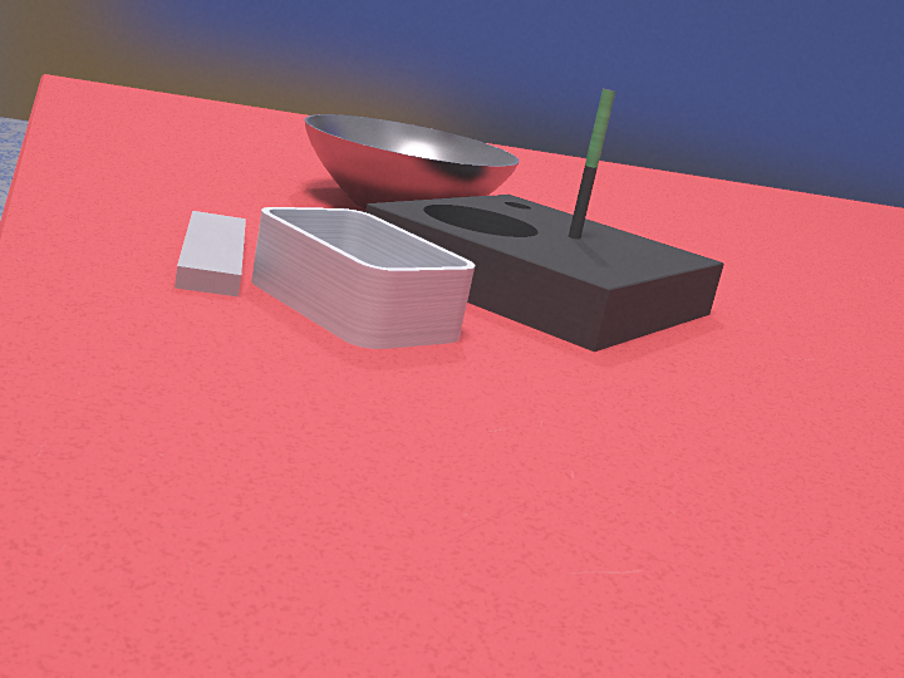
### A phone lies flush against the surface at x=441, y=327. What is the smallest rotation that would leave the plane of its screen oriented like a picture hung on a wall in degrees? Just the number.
0

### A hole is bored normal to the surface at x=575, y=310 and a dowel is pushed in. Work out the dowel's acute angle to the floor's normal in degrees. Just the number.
90

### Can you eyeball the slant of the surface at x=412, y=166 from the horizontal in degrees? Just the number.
67

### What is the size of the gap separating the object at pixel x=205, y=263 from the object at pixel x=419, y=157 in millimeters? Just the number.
82

